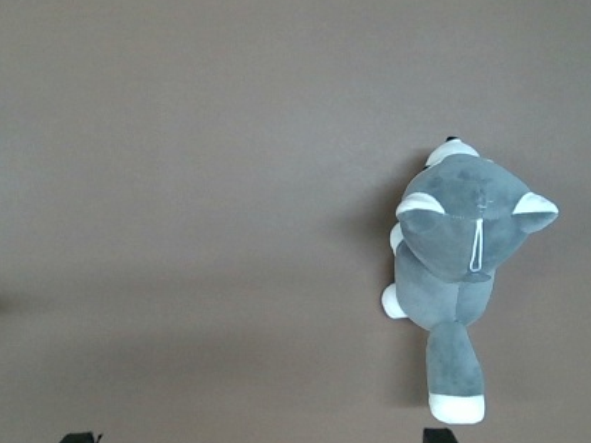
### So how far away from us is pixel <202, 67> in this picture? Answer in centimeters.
The picture puts pixel <202, 67> at a depth of 61.3 cm.

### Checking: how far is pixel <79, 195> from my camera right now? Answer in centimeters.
The z-distance from the camera to pixel <79, 195> is 61.9 cm.

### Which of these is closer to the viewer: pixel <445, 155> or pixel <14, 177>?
When pixel <445, 155> and pixel <14, 177> are compared by distance to the camera, the closer is pixel <445, 155>.

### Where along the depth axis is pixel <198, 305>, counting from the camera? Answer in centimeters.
The camera is separated from pixel <198, 305> by 62.5 cm.

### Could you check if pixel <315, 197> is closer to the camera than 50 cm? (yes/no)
No.

